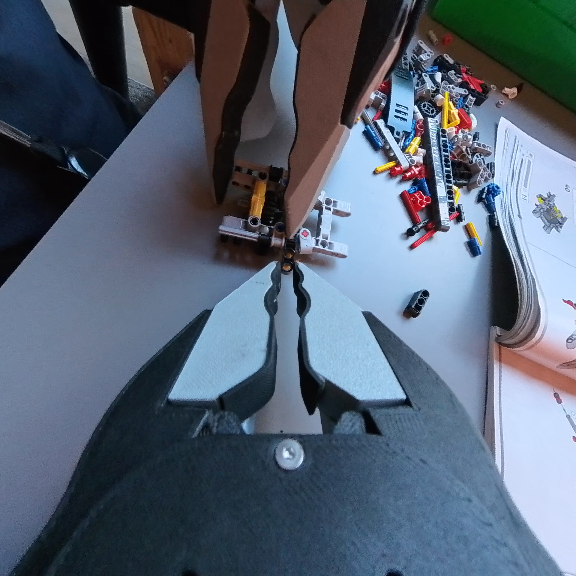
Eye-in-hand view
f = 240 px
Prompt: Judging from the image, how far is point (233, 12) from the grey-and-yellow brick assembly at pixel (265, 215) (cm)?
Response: 9.3

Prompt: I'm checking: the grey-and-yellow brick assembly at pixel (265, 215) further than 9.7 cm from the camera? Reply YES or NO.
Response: YES.

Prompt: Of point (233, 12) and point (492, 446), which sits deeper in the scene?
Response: point (492, 446)

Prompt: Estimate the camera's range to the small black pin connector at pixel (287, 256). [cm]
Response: 14.9

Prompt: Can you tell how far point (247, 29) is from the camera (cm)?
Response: 11.2

